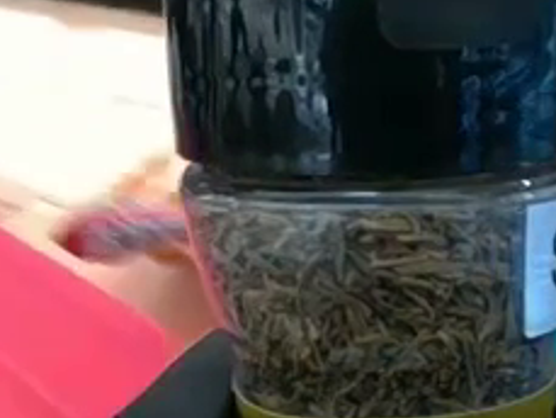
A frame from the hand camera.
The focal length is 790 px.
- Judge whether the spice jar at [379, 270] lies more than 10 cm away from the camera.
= No.
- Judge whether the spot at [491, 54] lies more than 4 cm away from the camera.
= Yes.
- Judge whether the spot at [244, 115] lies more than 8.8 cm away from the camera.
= No.
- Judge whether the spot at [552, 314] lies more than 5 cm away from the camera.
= Yes.
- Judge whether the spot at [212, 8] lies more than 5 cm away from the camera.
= Yes.
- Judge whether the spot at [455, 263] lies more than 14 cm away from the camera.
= No.
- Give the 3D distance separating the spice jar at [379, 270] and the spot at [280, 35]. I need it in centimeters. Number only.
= 2.2
